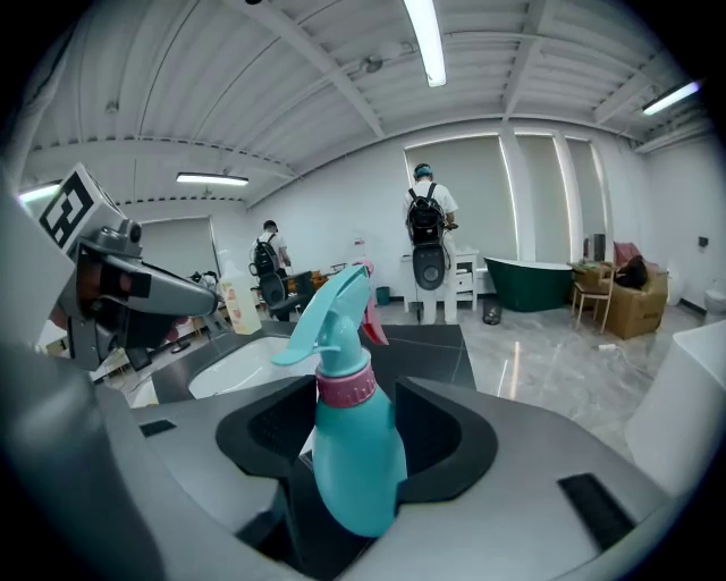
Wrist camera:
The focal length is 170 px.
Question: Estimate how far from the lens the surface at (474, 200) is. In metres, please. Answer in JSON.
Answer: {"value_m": 2.079}

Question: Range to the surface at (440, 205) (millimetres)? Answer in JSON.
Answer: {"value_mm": 1414}

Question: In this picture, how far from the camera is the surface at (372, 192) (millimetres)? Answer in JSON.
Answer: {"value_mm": 2573}

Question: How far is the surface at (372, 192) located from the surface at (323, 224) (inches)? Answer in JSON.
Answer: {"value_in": 42.3}

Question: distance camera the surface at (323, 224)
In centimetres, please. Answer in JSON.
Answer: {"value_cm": 305.5}

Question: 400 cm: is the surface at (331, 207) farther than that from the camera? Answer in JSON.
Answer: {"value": false}

